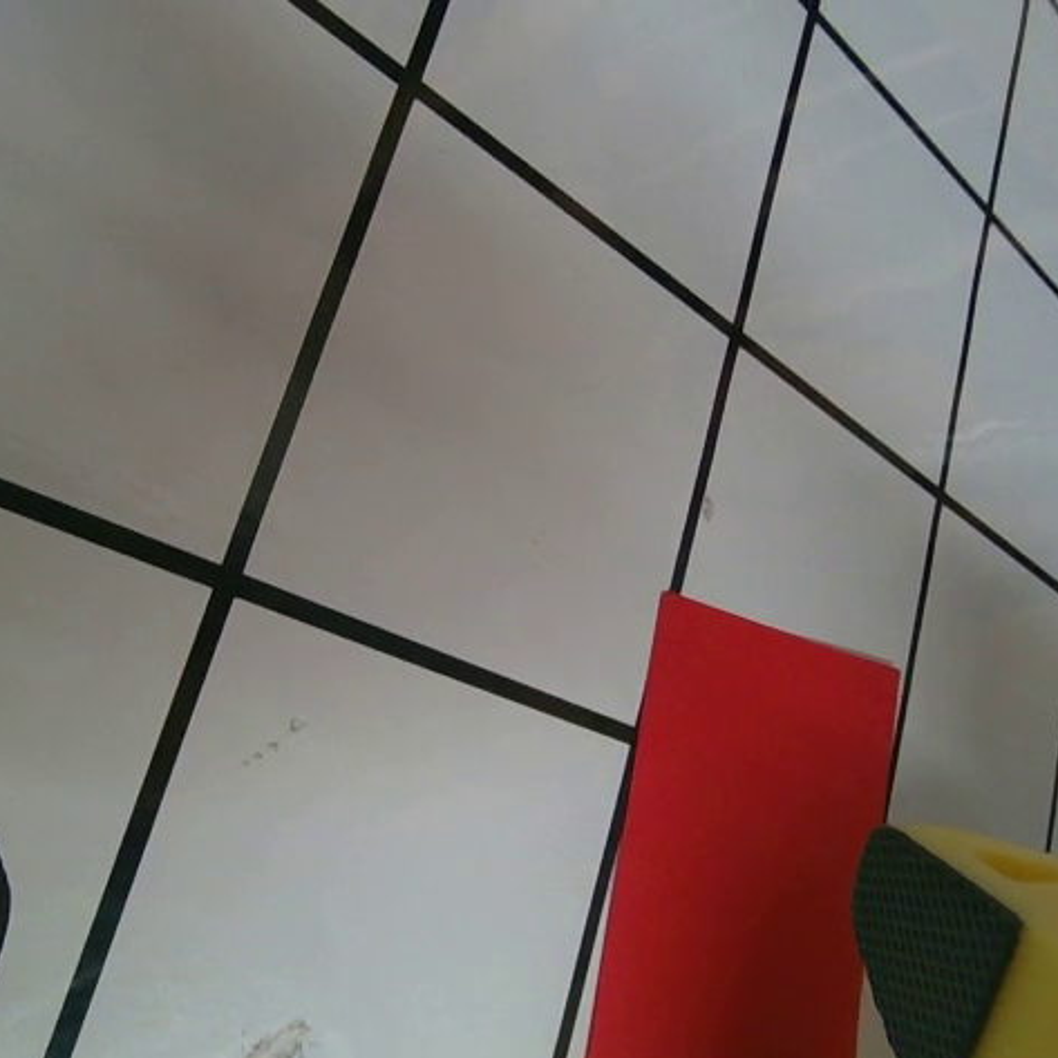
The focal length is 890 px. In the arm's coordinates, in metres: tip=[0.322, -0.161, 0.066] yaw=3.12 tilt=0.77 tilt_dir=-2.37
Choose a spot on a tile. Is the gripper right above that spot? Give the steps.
Tile: pixel (258, 1032)
Where the gripper would land: (222, 772)
Gap right in the picture ≈ 0.006 m
Gap up in the picture ≈ -0.044 m
Picture right, in the arm's axes = (cos(yaw), sin(yaw)) = (cos(3.12), sin(3.12)) = (-1.000, 0.022)
Picture up, in the arm's axes = (-sin(yaw), cos(yaw)) = (-0.022, -1.000)
Move = gap right * picture right + gap up * picture up = 0.006 * (-1.000, 0.022) + (-0.044) * (-0.022, -1.000) = (-0.005, 0.044) m
New position = tip + move = (0.322, -0.161) + (-0.005, 0.044) = (0.317, -0.117) m
Distance to move = sqrt((-0.005)^2 + 0.044^2) = 0.044 m
Lined up (within 0.02 m)? 0.044 >= 0.02, so no
